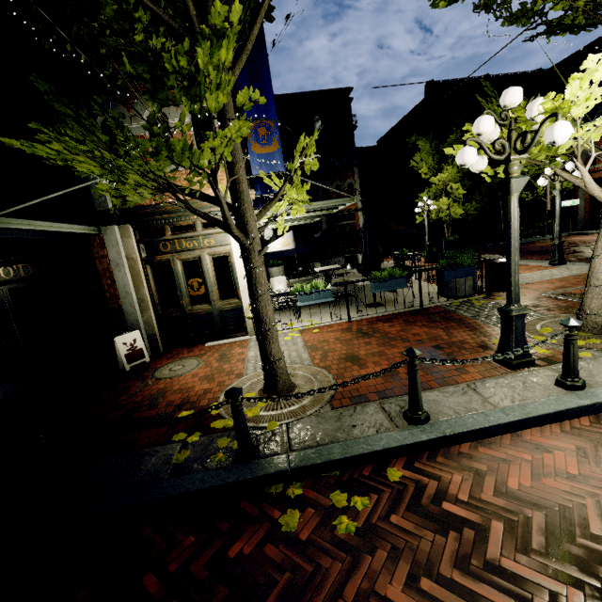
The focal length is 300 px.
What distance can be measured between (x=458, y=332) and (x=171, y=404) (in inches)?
216

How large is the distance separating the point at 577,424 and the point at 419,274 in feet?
16.5

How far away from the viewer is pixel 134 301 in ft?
23.3

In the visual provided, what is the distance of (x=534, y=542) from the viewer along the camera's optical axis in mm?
2199

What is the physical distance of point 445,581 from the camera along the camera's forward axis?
2.04 m

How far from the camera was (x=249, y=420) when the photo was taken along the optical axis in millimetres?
3998

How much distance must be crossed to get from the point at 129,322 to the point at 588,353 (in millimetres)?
8769

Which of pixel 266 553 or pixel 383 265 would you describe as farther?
pixel 383 265

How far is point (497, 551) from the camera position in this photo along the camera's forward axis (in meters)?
2.17

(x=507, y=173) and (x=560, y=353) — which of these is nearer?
(x=507, y=173)

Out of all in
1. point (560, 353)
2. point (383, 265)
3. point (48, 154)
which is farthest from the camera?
point (383, 265)

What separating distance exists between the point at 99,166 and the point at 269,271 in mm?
14837

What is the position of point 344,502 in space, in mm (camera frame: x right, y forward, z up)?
(398, 2742, -1838)

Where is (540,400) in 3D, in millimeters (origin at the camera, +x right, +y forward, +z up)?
(2808, 3531, -1164)

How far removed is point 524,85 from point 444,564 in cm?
3794

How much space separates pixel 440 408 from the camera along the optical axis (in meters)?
3.67

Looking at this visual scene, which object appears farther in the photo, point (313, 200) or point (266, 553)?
point (313, 200)

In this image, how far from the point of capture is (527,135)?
364cm

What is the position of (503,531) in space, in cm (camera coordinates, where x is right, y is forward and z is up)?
(155, 230, -177)

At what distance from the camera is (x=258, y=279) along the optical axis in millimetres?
4344

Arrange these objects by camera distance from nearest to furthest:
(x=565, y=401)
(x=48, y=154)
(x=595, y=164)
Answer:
(x=48, y=154)
(x=565, y=401)
(x=595, y=164)

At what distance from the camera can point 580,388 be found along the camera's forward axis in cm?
359

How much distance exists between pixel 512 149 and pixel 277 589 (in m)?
5.24
